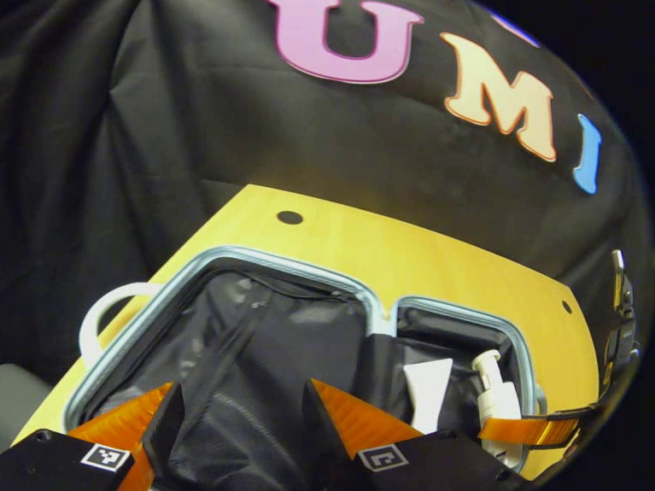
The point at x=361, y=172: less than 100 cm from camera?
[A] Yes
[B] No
[A]
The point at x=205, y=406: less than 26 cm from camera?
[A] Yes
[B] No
[A]
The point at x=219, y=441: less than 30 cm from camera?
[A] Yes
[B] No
[A]
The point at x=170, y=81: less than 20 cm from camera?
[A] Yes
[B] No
[B]
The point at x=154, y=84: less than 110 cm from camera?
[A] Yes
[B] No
[A]
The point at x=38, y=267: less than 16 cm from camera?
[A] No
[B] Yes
[A]
